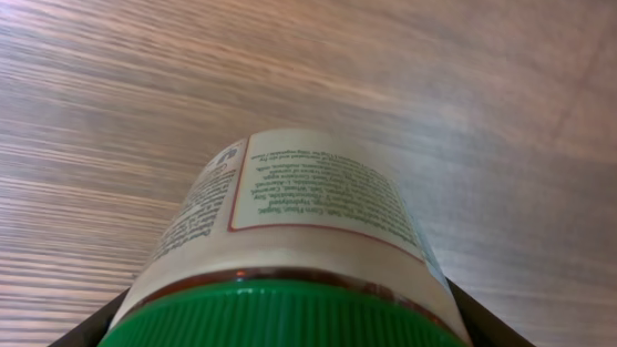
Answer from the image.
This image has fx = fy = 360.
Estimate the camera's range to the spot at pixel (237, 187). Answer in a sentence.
In camera coordinates, the spot at pixel (237, 187) has a depth of 7.7 cm.
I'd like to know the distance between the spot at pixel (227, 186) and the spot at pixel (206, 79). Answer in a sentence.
The direct distance between the spot at pixel (227, 186) and the spot at pixel (206, 79) works out to 14.0 cm.
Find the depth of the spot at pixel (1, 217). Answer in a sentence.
The camera is separated from the spot at pixel (1, 217) by 19.8 cm.
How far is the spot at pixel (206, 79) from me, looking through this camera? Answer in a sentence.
The distance from the camera to the spot at pixel (206, 79) is 20.0 cm.
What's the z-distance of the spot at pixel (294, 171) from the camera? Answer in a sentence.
The depth of the spot at pixel (294, 171) is 7.8 cm.
